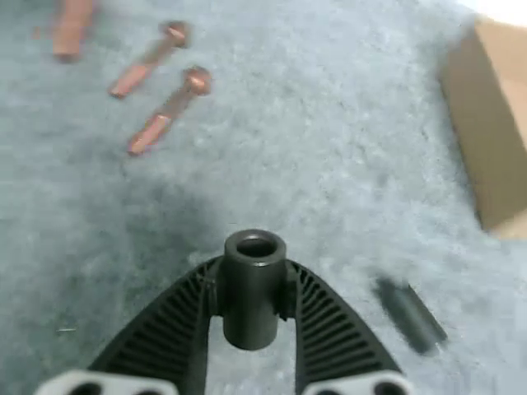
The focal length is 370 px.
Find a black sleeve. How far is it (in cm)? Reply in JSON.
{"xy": [254, 271], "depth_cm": 10.6}
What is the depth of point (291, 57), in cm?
29.1
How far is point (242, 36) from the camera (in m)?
0.29
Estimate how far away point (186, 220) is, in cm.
20.6
